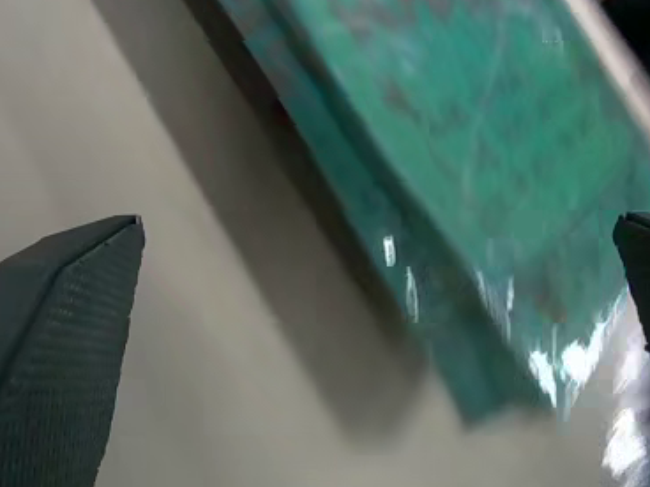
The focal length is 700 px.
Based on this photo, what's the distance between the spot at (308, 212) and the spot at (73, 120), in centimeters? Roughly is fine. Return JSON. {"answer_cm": 7}
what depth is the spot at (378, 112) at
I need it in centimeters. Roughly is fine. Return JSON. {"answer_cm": 16}
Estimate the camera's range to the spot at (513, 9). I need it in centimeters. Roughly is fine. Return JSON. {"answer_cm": 25}
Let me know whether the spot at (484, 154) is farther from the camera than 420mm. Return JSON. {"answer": false}
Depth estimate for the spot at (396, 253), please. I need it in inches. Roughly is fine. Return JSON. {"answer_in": 7}
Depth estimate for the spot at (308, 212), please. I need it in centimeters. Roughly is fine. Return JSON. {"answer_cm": 19}
